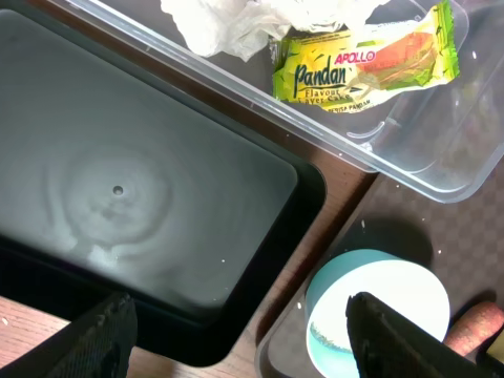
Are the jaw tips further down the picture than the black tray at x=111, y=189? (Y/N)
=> Y.
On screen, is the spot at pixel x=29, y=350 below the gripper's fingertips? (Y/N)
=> Y.
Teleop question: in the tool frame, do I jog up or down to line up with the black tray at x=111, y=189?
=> down
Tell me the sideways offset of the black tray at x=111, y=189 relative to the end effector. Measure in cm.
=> left: 10.0
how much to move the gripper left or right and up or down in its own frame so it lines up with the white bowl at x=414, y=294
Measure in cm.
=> right: 14.9; down: 13.5
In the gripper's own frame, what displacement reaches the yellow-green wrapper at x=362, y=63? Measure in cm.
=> right: 9.1; up: 4.5; forward: 19.4
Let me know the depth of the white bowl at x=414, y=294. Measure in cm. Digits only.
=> 28.8
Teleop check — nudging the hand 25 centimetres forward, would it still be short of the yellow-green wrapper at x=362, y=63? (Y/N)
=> N.
